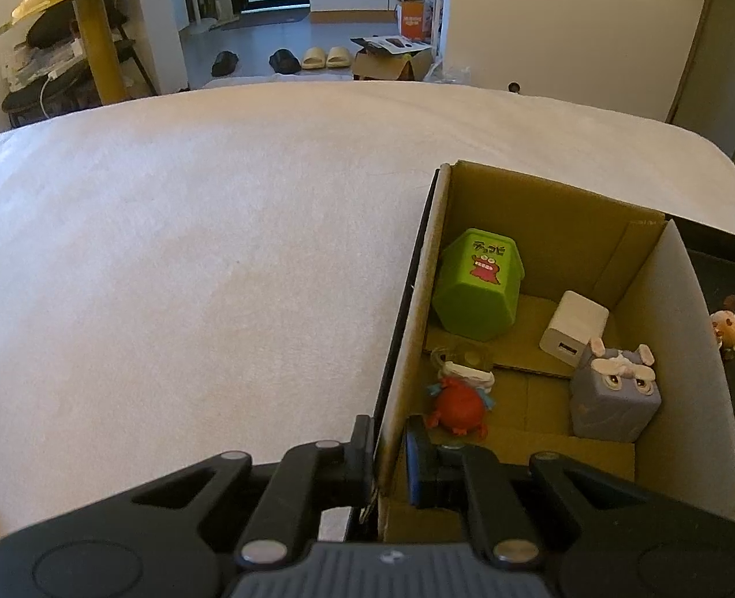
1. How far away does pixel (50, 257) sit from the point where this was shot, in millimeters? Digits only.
361
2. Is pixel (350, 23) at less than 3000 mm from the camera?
yes
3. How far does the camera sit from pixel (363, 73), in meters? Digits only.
1.355
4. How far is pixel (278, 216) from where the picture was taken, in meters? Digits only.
0.368
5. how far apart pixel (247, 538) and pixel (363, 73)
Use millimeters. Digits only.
1534
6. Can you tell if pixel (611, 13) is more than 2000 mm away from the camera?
no
